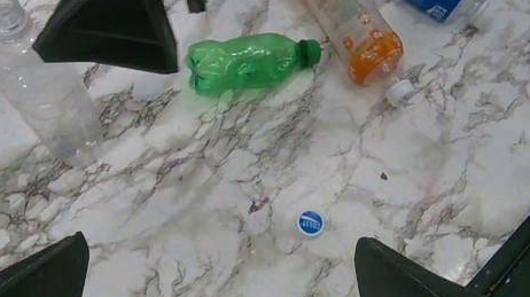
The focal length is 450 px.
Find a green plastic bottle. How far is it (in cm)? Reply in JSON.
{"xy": [262, 61], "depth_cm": 50.6}
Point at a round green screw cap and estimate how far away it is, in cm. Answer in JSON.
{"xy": [310, 47], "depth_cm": 53.1}
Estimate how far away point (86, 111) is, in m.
0.443
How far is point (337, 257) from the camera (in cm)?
47.1
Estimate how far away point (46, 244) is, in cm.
46.4
